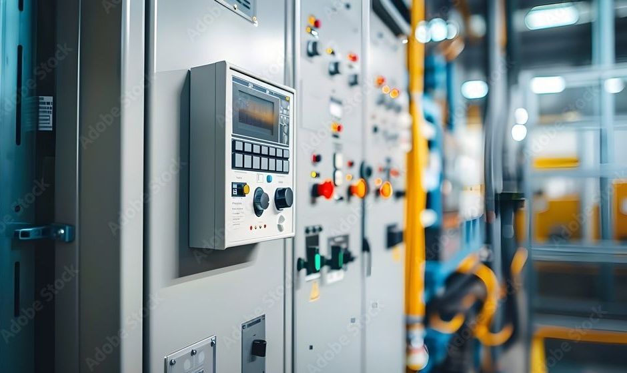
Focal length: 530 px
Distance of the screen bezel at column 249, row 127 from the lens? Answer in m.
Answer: Estimated at 0.886 m.
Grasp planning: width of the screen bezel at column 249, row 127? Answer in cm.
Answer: Just about 12.0 cm.
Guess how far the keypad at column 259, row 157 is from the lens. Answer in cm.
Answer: It's about 89.6 cm away.
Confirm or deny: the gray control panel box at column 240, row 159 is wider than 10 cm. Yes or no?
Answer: yes
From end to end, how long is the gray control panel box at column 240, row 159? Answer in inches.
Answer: I'd say 11.1 in.
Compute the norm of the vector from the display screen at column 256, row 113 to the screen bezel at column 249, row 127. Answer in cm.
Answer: Roughly 3.4 cm.
